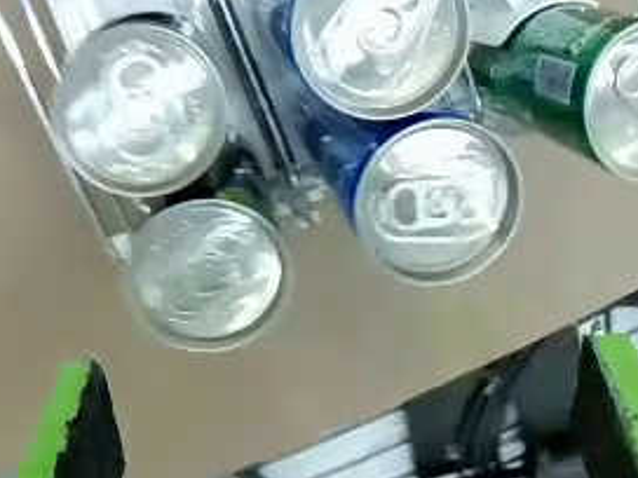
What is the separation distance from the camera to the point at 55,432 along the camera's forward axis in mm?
123

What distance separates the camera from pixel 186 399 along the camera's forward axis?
41.6cm

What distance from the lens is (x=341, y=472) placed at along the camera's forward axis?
2.037ft

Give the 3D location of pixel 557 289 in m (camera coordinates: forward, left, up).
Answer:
(0.429, -0.123, -0.028)

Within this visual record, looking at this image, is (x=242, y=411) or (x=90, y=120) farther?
(x=242, y=411)

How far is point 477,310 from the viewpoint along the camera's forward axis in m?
0.42

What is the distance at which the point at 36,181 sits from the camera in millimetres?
369

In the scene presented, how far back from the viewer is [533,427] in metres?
0.62

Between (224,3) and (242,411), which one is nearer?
(224,3)

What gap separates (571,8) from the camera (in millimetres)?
294

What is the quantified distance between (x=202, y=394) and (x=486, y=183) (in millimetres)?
218

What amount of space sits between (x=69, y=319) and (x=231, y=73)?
0.462ft

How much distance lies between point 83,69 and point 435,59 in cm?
10.3

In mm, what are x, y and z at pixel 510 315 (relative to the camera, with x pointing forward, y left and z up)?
(429, -98, -40)

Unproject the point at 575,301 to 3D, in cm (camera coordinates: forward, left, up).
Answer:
(43.3, -13.4, -3.4)

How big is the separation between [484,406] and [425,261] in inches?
14.81

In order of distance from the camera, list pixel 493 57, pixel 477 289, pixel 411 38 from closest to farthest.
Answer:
pixel 411 38 → pixel 493 57 → pixel 477 289

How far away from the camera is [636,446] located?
0.11 m

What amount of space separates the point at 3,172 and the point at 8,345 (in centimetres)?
8.7

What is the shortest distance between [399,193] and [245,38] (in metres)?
0.14

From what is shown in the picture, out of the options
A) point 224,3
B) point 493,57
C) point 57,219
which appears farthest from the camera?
point 57,219

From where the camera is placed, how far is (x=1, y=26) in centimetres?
34.4

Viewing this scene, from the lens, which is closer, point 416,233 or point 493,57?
point 416,233
